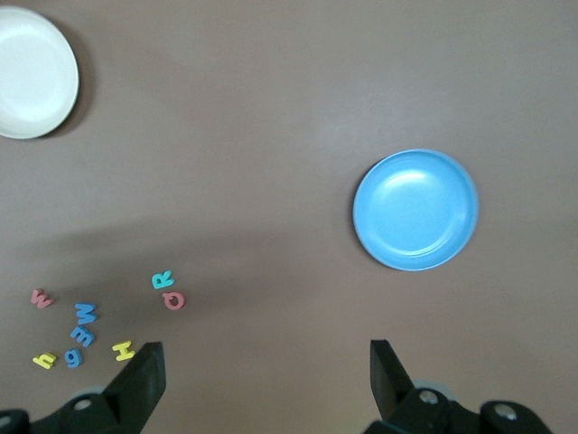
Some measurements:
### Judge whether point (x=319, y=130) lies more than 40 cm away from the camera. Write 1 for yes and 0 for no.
1

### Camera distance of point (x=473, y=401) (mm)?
Around 620 mm.

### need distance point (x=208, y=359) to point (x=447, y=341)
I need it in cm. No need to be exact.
Around 43 cm.

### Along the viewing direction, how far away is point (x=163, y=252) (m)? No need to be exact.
Around 0.60 m.

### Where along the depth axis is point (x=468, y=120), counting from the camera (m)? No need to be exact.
Around 0.56 m.

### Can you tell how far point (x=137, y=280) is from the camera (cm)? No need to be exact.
Around 61 cm.

